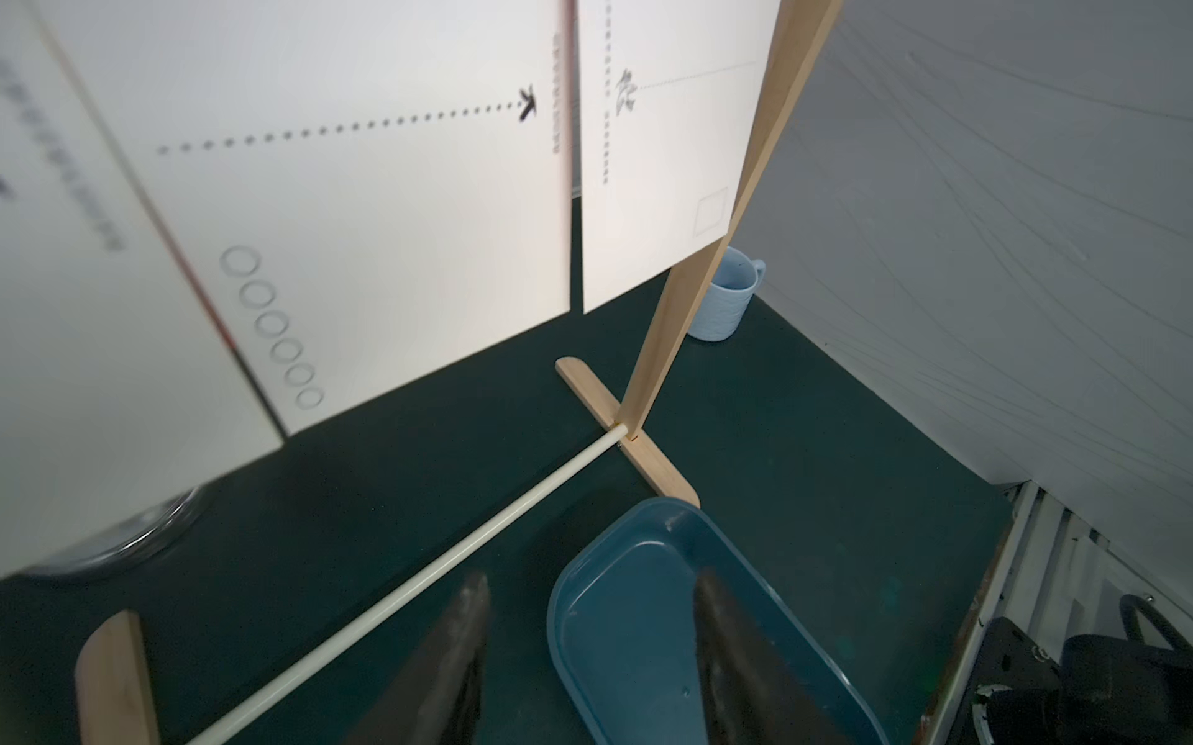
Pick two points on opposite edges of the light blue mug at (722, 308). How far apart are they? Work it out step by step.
True size: about 12.0 cm
Edges: (708, 340), (747, 257)
Size in pixels = sqrt((747 - 708)^2 + (340 - 257)^2) = 92 px
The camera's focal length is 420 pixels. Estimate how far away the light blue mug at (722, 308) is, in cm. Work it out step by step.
Depth = focal length * true size / size in pixels = 420 * 12.0 / 92 = 54.8 cm
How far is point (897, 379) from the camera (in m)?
0.60
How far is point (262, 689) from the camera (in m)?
0.29
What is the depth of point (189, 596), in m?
0.32
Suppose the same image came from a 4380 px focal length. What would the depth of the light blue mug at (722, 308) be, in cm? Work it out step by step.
Depth = focal length * true size / size in pixels = 4380 * 12.0 / 92 = 571.3 cm
